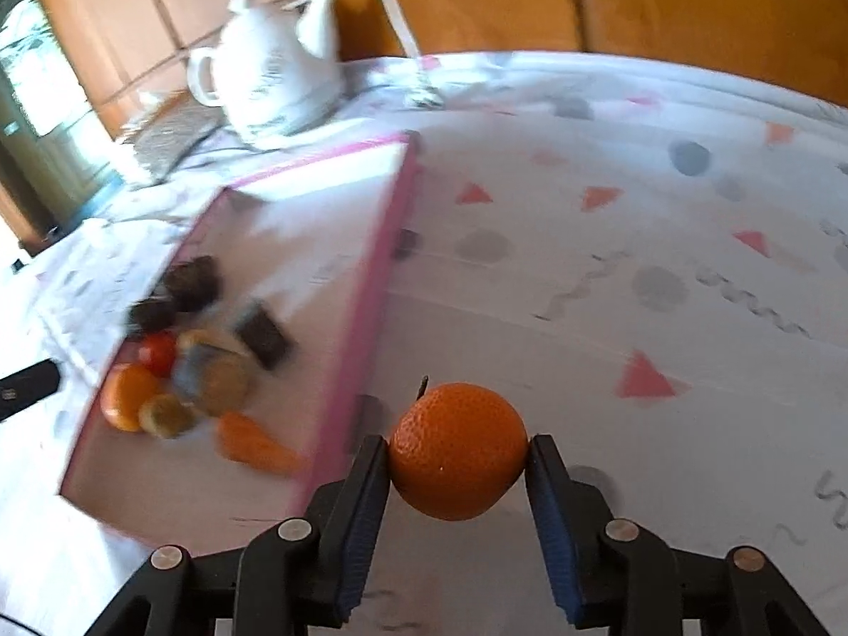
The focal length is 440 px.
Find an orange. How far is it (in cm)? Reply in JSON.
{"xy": [459, 444], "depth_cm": 10.3}
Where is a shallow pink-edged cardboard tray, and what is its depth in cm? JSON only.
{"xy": [301, 239], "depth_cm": 29.4}
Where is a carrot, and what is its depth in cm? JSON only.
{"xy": [242, 441], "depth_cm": 17.5}
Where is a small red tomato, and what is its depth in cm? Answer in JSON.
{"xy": [159, 348], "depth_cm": 22.9}
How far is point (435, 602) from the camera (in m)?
0.138
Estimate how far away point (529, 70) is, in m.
0.386
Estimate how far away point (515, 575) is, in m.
0.139
